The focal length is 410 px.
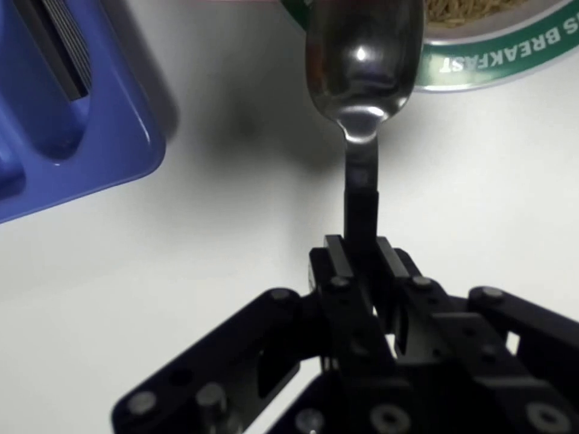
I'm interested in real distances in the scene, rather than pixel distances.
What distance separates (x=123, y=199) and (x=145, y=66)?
0.087 m

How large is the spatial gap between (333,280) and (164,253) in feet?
0.603

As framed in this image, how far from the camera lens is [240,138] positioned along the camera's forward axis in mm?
238

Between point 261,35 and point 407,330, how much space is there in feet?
0.535

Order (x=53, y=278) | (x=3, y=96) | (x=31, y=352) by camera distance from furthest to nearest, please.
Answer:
1. (x=31, y=352)
2. (x=53, y=278)
3. (x=3, y=96)

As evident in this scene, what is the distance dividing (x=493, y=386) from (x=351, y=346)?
28 mm

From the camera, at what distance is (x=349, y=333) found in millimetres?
98

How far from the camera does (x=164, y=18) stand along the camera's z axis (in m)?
0.213

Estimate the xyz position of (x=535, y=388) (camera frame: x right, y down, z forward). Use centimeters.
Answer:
(4.5, 3.2, 7.7)

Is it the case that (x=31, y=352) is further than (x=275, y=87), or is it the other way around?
(x=31, y=352)

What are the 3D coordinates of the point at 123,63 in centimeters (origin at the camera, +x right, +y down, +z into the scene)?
(-7.5, -7.0, 18.5)

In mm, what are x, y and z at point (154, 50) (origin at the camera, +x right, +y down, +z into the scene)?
(-73, -90, 221)

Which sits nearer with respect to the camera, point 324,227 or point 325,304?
point 325,304

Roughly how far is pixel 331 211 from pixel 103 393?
267 mm

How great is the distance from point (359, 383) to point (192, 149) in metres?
0.194

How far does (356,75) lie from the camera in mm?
142

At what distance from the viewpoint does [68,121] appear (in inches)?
9.02

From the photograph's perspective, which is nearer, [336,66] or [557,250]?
[336,66]

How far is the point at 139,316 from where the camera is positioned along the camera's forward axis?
0.310 metres

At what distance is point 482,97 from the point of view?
0.704 ft

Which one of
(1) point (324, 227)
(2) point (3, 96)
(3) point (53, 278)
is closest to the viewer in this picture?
(2) point (3, 96)

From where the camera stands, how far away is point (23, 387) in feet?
1.203

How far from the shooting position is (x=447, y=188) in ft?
0.781
